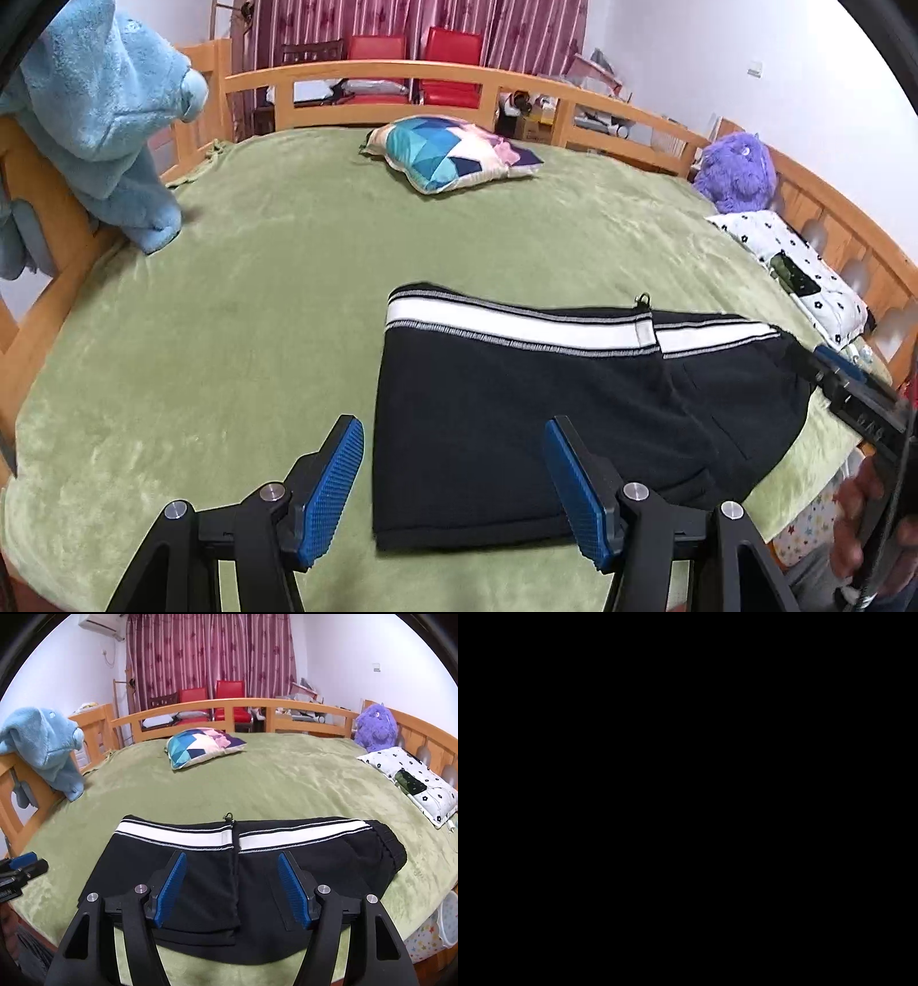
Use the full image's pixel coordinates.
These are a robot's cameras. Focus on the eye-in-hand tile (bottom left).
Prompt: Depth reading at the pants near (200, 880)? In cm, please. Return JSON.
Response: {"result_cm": 27.3}

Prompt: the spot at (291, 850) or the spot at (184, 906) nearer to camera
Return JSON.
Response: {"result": "spot at (184, 906)"}

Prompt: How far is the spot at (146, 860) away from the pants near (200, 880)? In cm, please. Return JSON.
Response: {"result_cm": 12.7}

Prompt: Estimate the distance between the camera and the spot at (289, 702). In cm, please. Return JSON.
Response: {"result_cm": 96.7}

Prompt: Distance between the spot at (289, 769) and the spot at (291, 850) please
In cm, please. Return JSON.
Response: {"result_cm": 43.4}

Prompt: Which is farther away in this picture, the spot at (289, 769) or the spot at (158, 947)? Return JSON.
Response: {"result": "spot at (289, 769)"}

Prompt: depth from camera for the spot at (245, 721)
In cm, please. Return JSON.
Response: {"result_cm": 176.1}

